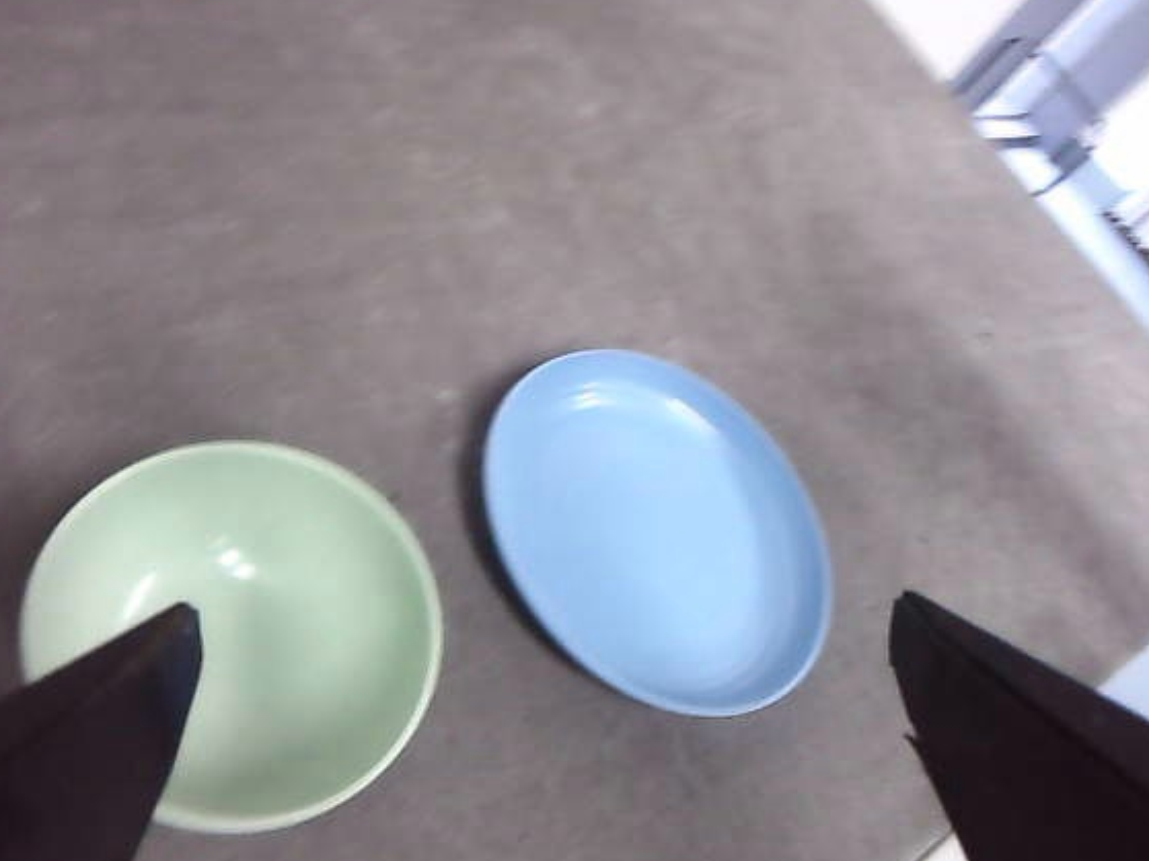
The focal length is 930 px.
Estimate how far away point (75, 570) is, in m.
0.316
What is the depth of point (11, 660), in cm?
33.2
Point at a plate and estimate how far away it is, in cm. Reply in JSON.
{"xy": [660, 529], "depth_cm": 49.0}
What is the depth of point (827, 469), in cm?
58.4
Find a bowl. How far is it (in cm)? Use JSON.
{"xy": [231, 629], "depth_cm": 36.4}
